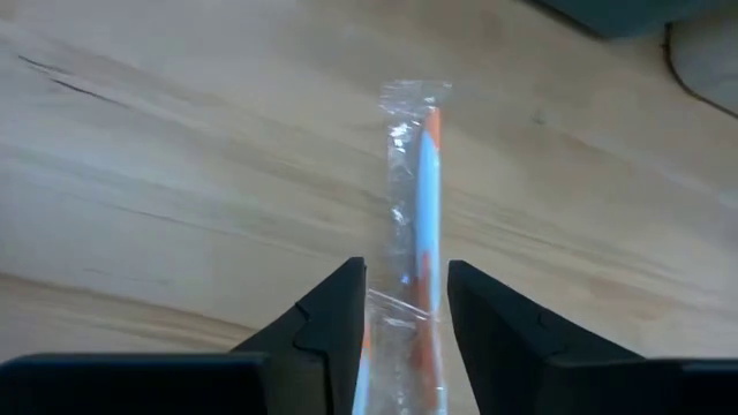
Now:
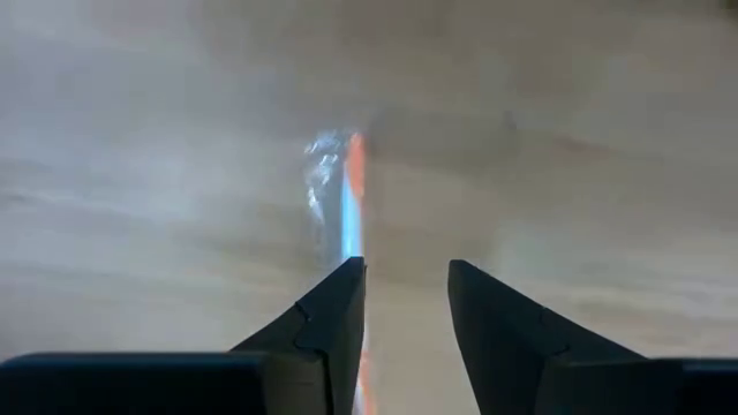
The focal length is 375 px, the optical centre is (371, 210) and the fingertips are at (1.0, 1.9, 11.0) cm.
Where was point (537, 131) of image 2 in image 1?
[555, 129]
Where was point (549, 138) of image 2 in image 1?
[563, 135]
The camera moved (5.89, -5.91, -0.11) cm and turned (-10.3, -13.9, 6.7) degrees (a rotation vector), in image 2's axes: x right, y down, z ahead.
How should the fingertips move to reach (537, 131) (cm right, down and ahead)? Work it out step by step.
Match in image 1: (555, 129)
Lens distortion: small
Corrected for the turn = (555, 129) rotated by (10.3, 13.9, -6.7) degrees = (687, 0)
Disparity in x = 687 - 537 = 150 px
Pixels from centre = 687 - 371 = 316 px
Depth = (focal length * move right - pixels from centre * move ahead) / disparity = (375 * 5.89 - 316 * (-0.11)) / 150 = (2208.75 - (-34.76)) / 150 = 2243.51 / 150 = 15.0 cm
Right of the camera = (x - centre x) * depth / focal length = (537 - 371) * 15.0 / 375 = 6.6 cm
Down from the camera = (y - centre y) * depth / focal length = (131 - 210) * 15.0 / 375 = -3.2 cm
From the fingertips = (right, down, depth) - fingertips = (6.6, -3.2, 15.0) - (1.0, 1.9, 11.0) = (5.6, -5.1, 4.0) cm
Between the fingers? no
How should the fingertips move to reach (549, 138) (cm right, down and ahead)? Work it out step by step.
Match in image 1: (563, 135)
Lens distortion: small
Corrected for the turn = (563, 135) rotated by (10.3, 13.9, -6.7) degrees = (699, 5)
Disparity in x = 699 - 549 = 150 px
Pixels from centre = 699 - 371 = 328 px
Depth = (focal length * move right - pixels from centre * move ahead) / disparity = (375 * 5.89 - 328 * (-0.11)) / 150 = (2208.75 - (-36.08)) / 150 = 2244.83 / 150 = 15.0 cm
Right of the camera = (x - centre x) * depth / focal length = (549 - 371) * 15.0 / 375 = 7.1 cm
Down from the camera = (y - centre y) * depth / focal length = (138 - 210) * 15.0 / 375 = -2.9 cm
From the fingertips = (right, down, depth) - fingertips = (7.1, -2.9, 15.0) - (1.0, 1.9, 11.0) = (6.1, -4.8, 4.0) cm
Between the fingers? no
